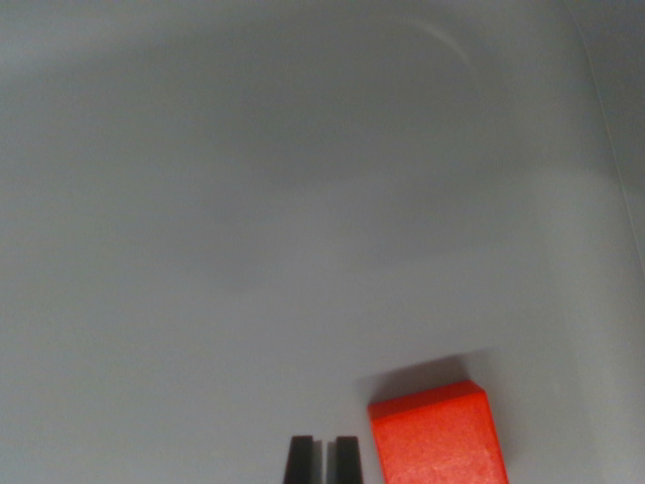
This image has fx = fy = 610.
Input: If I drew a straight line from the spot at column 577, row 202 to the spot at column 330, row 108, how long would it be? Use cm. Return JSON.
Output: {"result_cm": 10.6}
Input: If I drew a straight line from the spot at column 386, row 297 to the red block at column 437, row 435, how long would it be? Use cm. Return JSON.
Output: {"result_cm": 5.5}
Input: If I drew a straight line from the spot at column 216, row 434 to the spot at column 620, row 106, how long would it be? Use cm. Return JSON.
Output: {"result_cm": 20.5}
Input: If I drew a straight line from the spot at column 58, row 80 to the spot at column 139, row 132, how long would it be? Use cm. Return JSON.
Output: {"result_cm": 3.6}
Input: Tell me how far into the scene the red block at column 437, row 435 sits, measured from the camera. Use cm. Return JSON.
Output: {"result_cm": 22.9}
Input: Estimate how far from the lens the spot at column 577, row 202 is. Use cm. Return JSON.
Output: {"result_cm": 24.8}
